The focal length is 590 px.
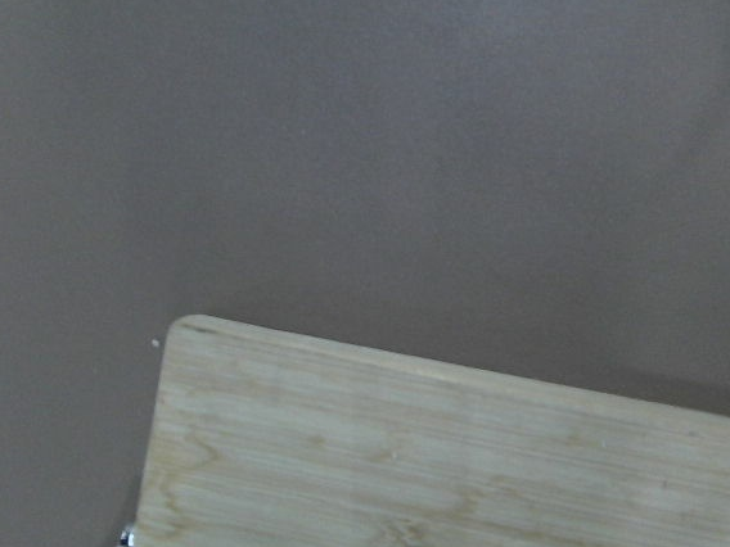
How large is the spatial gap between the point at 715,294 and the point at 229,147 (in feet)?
0.49

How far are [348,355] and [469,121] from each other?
76 millimetres

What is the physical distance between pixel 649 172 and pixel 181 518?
0.16 m

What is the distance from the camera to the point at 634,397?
173mm

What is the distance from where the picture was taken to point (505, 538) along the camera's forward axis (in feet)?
0.52

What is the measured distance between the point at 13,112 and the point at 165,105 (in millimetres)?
46

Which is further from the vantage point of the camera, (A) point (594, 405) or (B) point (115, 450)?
(B) point (115, 450)

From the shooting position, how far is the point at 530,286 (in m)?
0.17

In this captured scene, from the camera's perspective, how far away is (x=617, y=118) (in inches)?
6.77

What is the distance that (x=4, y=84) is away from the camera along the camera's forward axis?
0.582ft

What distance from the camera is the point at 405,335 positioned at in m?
0.18

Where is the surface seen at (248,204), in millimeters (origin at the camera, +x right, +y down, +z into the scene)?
(-34, -20, 176)

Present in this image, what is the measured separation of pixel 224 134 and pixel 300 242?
0.128 ft

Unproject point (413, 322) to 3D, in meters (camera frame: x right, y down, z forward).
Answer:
(0.014, 0.015, 0.175)

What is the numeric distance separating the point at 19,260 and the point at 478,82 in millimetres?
147

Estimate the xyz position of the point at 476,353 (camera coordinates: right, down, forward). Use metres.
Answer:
(0.033, 0.024, 0.175)

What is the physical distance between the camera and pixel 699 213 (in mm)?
172

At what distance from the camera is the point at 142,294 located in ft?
0.58

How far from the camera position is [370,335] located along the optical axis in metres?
0.18
